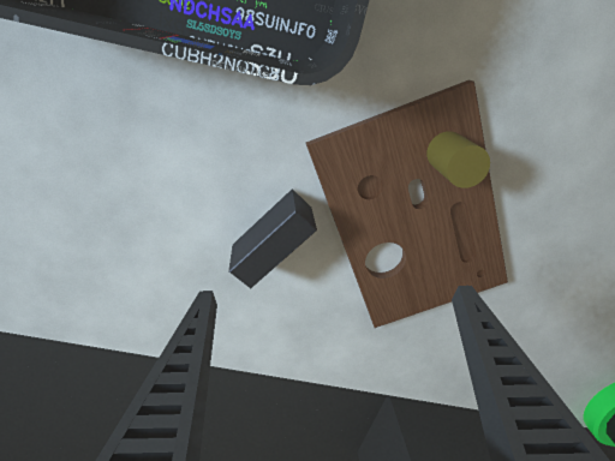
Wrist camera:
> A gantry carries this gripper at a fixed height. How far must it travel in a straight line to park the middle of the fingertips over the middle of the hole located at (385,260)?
12.3 cm
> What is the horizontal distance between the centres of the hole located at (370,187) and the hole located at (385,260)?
6.8 cm
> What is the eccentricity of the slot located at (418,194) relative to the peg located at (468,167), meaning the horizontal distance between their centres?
3.8 cm
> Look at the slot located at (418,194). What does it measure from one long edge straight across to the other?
1.3 cm
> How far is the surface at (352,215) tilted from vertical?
90 deg
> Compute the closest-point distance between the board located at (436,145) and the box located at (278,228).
1.3 cm
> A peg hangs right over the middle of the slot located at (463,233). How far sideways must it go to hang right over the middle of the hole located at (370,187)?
9.2 cm
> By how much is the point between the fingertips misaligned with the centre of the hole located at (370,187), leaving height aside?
6.5 cm
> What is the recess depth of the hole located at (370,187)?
0.6 cm
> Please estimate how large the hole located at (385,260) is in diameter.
3.5 cm
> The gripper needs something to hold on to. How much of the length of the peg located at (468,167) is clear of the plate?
3.9 cm
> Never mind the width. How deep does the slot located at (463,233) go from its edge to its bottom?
0.4 cm
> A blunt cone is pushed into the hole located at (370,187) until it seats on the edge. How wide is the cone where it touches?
2.0 cm
